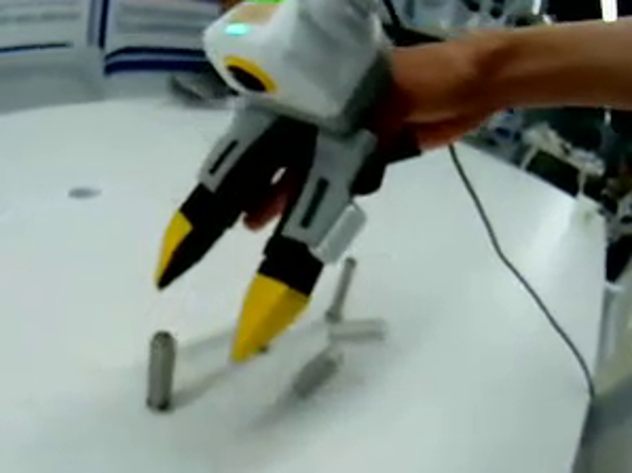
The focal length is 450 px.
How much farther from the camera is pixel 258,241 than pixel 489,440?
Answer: Estimated 0.188 meters.
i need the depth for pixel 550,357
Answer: Looks like 0.437 meters.
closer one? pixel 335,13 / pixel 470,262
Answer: Pixel 335,13, by the look of it.
